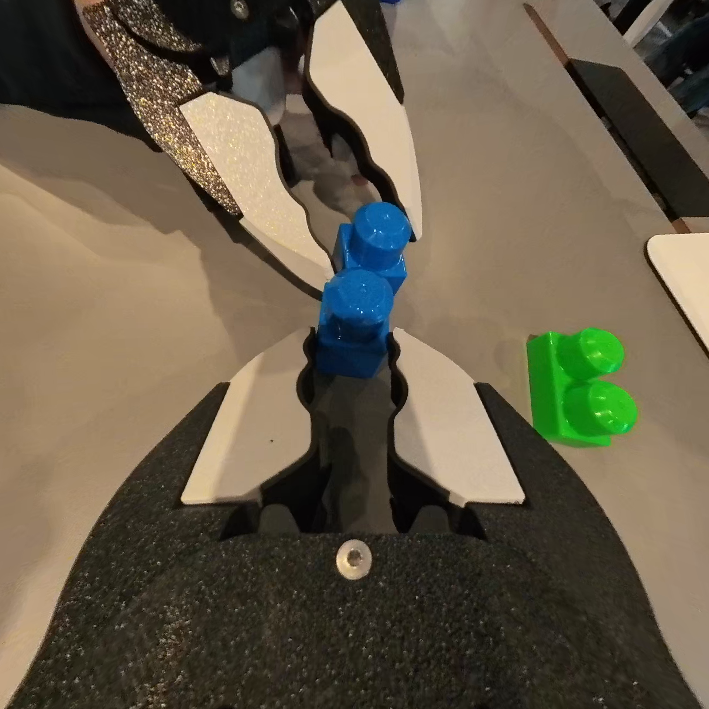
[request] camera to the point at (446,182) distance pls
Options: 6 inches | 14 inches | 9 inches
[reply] 9 inches
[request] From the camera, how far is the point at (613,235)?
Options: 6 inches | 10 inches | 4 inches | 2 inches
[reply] 10 inches
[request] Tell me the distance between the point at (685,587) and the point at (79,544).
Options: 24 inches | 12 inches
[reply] 12 inches
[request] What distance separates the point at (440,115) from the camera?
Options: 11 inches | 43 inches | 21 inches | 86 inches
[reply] 11 inches
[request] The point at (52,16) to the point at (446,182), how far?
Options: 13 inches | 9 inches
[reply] 9 inches
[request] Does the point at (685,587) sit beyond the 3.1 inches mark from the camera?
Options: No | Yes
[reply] Yes
